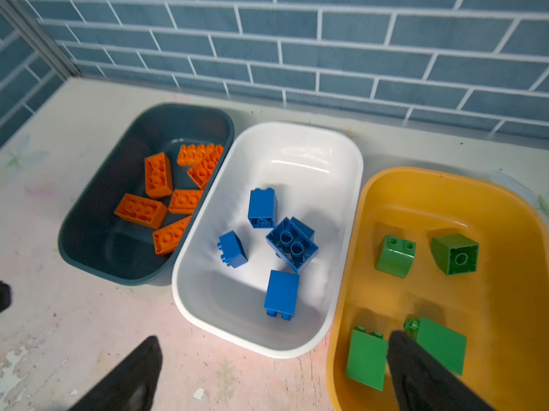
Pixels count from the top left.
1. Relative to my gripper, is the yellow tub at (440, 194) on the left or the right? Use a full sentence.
Relative to my fingers, the yellow tub at (440, 194) is on my right.
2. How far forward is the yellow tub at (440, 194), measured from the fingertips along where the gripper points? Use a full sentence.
Counting only the direction the gripper points, the yellow tub at (440, 194) is ahead of the jaw tips by 186 millimetres.
